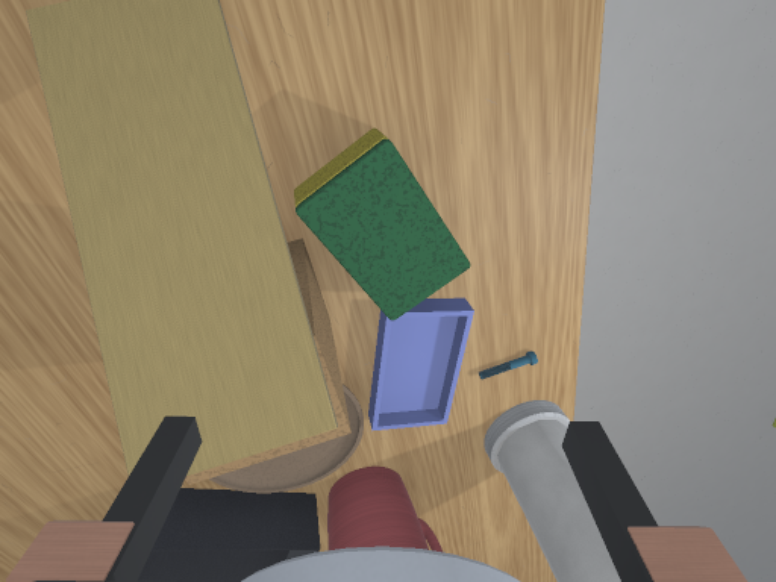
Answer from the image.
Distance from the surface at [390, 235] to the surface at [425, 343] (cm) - 12.5 cm
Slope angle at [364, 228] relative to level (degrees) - 0°
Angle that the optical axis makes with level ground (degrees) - 57°
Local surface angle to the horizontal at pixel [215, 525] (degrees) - 90°
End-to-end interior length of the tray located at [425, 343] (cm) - 11.1 cm
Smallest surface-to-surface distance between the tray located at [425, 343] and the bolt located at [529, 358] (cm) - 2.7 cm
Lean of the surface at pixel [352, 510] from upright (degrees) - 5°
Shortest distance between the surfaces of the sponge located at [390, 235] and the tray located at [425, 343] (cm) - 0.6 cm
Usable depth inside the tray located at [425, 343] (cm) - 1.5 cm
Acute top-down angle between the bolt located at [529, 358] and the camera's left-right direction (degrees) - 14°
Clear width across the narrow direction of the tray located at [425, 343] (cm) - 6.0 cm
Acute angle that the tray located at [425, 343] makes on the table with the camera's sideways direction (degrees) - 84°
